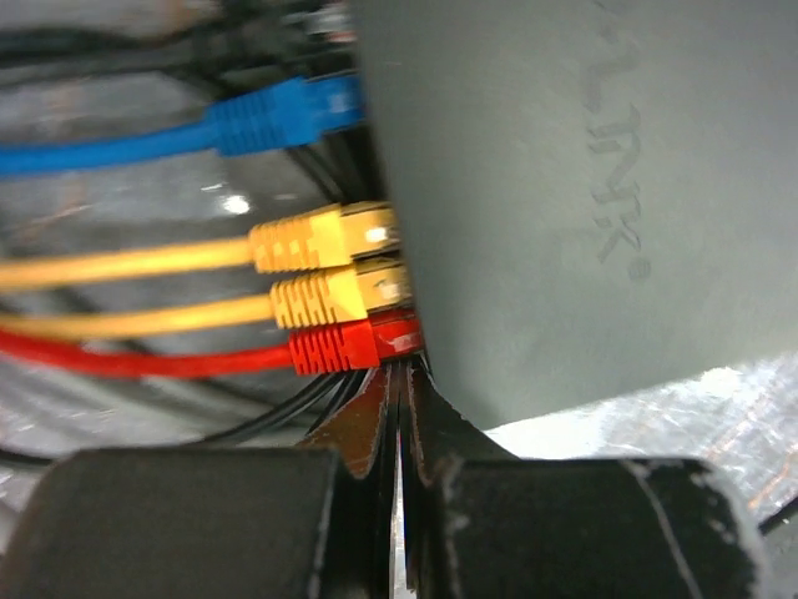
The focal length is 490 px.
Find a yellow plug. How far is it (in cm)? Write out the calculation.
Location: (331, 236)
Endpoints: (252, 249), (395, 225)
Size in the image = √((395 − 252)² + (249 − 225)²) = 145 px
Physical size ≈ 3.5 cm
Distance = focal length × physical size ÷ size in the image = 490 × 3.5 ÷ 145 = 11.8 cm
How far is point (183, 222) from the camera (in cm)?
12.6
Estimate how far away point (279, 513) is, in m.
0.03
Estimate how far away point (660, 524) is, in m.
0.03
